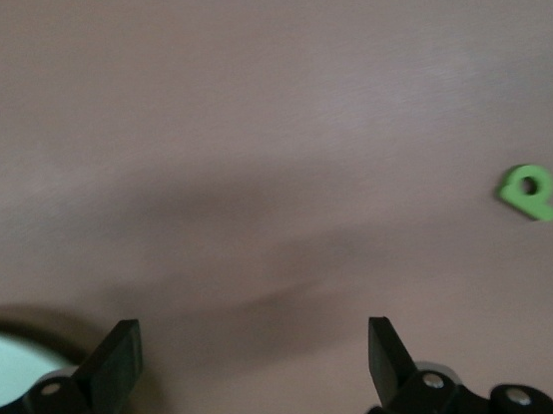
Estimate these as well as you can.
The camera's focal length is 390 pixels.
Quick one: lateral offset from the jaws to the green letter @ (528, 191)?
right 15.5 cm

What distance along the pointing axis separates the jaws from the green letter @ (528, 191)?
6.3 cm

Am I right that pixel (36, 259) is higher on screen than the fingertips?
yes

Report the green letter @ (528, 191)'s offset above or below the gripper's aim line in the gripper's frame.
up 4.8 cm

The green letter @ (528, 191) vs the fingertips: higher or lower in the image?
higher

